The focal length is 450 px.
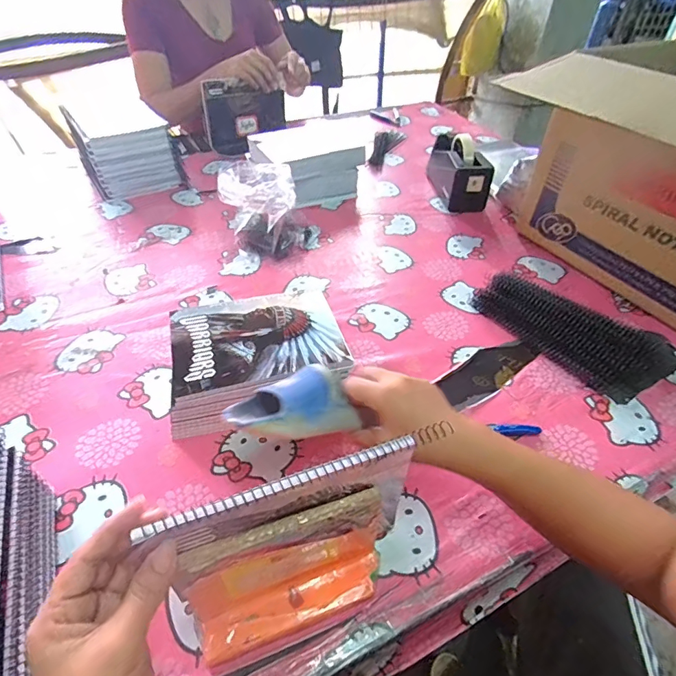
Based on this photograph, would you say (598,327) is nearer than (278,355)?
No

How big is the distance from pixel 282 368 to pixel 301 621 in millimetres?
243

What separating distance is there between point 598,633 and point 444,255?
22.82 inches

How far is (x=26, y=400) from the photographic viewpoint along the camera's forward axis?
542 millimetres

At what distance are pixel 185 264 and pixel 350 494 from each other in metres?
0.549

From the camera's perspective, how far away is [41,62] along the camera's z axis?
4.746 ft

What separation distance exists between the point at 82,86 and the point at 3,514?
151.1 cm

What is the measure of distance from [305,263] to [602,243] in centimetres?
48.9

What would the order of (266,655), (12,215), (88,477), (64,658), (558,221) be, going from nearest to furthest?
1. (64,658)
2. (266,655)
3. (88,477)
4. (558,221)
5. (12,215)

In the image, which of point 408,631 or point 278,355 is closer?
point 408,631

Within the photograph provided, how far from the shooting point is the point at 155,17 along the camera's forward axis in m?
1.119

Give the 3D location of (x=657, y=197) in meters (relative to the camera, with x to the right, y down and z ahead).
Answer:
(0.456, -0.201, 0.637)

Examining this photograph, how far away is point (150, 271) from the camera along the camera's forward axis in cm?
73.8

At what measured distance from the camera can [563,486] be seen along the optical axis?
0.355 m

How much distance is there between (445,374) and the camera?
1.914 feet

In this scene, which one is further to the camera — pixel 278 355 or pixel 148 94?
pixel 148 94

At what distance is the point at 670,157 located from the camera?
22.43 inches

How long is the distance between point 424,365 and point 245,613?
0.353 m

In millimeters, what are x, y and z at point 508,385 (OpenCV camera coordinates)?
(222, 61, 578)

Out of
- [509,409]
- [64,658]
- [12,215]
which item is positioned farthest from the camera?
[12,215]

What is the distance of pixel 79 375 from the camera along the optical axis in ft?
1.878

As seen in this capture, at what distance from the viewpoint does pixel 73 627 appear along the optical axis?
0.824 feet

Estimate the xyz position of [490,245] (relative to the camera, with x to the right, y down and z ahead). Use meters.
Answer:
(0.283, -0.171, 0.825)
